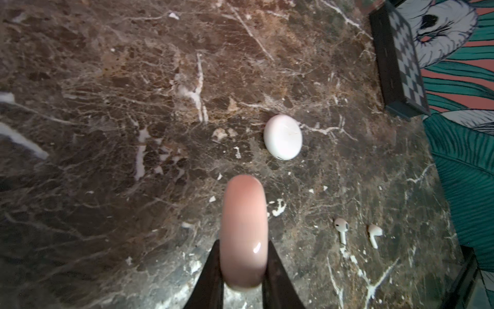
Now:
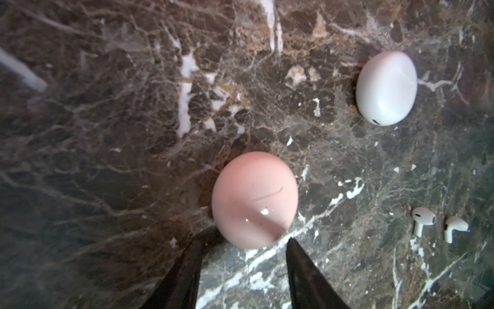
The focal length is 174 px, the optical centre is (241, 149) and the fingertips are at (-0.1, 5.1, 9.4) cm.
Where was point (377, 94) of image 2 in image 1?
[273, 141]
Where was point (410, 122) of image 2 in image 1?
[313, 156]
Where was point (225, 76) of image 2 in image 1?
[169, 139]
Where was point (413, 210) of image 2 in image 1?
[334, 222]
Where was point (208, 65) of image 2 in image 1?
[157, 133]
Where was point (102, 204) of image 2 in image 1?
[75, 232]
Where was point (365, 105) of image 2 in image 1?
[270, 148]
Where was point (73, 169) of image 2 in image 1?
[58, 208]
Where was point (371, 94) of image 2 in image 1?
[271, 141]
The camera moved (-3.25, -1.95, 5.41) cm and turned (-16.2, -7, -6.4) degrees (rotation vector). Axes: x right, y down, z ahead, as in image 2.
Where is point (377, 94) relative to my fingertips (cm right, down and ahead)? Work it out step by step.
In image 1: (273, 141)
Lens distortion: small
With the camera's turn undone = (273, 141) rotated by (16.2, 7, 6.4) degrees = (302, 94)
Shift in x = 302 - 377 = -75 px
Pixels from centre = 302 - 241 = 61 px
Depth = (focal length × move right - pixels from centre × move ahead) / shift = (174 × (-3.25) - 61 × 5.41) / (-75) = (-565.5 - 330.01) / (-75) = -895.51 / (-75) = 11.9 cm
Right of the camera ≈ 9.3 cm
Down from the camera ≈ -3.5 cm
Offset = (right, down, depth) - fingertips = (9.3, -3.5, 11.9) - (-0.1, 5.1, 9.4) = (9.4, -8.6, 2.5) cm
Between the fingers? no
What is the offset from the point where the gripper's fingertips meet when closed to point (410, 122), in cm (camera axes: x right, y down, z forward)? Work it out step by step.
In image 1: (313, 156)
Lens distortion: small
With the camera's turn undone = (313, 156) rotated by (16.2, 7, 6.4) degrees = (343, 115)
Shift in x = 343 - 410 = -67 px
Pixels from centre = 343 - 241 = 102 px
Depth = (focal length × move right - pixels from centre × move ahead) / shift = (174 × (-3.25) - 102 × 5.41) / (-67) = (-565.5 - 551.82) / (-67) = -1117.32 / (-67) = 16.7 cm
Right of the camera ≈ 16.3 cm
Down from the camera ≈ -2.4 cm
Offset = (right, down, depth) - fingertips = (16.3, -2.4, 16.7) - (-0.1, 5.1, 9.4) = (16.4, -7.5, 7.3) cm
Between the fingers? no
